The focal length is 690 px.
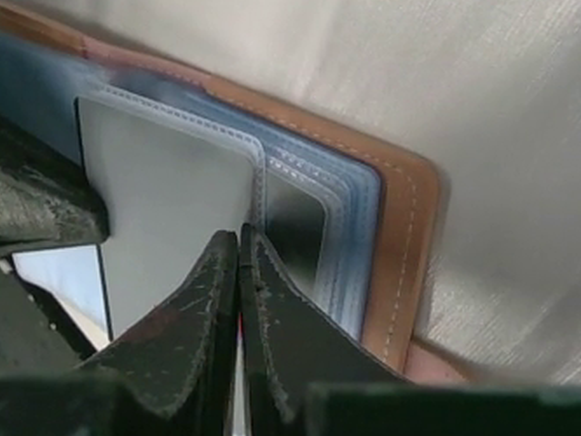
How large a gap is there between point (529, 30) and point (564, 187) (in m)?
0.025

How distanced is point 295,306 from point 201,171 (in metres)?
0.063

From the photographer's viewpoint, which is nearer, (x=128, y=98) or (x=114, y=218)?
(x=128, y=98)

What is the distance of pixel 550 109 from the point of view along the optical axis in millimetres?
104

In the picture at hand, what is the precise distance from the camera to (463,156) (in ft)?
0.386

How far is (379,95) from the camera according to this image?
0.405 feet

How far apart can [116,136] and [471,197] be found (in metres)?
0.092

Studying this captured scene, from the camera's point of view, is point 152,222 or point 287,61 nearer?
point 287,61

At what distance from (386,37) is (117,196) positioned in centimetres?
9.2

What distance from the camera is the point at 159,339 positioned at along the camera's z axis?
0.088m

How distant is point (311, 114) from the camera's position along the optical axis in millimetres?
135

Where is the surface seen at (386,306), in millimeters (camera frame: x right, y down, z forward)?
(19, 17, 140)

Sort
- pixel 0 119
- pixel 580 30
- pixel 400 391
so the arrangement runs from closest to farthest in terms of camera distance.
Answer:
pixel 400 391 → pixel 580 30 → pixel 0 119

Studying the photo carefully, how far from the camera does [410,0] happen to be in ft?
0.365

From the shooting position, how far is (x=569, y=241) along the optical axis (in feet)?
0.366

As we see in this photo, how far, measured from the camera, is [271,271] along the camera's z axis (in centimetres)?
11.6

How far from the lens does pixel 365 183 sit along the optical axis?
0.128m

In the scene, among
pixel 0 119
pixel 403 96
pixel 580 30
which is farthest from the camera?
pixel 0 119

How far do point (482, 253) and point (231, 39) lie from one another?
67 millimetres

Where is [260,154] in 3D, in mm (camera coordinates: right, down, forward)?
(-6, -13, 142)

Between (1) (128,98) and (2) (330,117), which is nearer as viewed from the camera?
(2) (330,117)

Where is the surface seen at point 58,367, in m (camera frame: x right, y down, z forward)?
(-0.097, 0.062, 0.289)

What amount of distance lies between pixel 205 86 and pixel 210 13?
1.6cm
